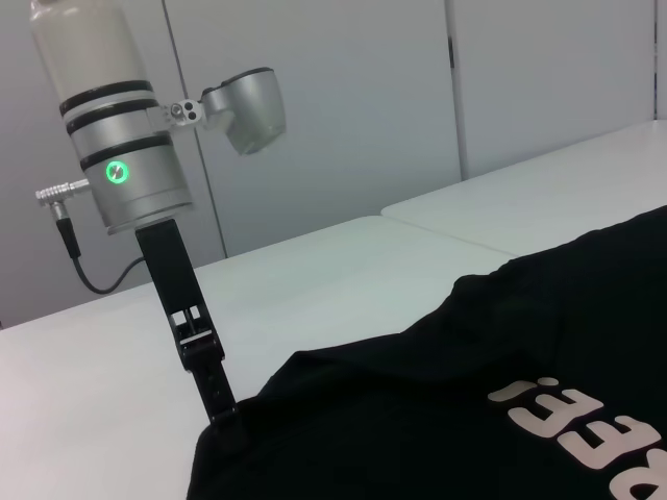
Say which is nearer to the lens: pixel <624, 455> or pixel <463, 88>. pixel <624, 455>
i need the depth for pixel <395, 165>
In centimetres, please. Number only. 97.0
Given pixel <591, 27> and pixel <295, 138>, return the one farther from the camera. pixel <591, 27>
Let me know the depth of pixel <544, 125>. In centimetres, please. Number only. 105.8
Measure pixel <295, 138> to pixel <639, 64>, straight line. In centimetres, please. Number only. 63.9
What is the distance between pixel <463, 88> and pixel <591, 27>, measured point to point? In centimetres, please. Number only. 25.8
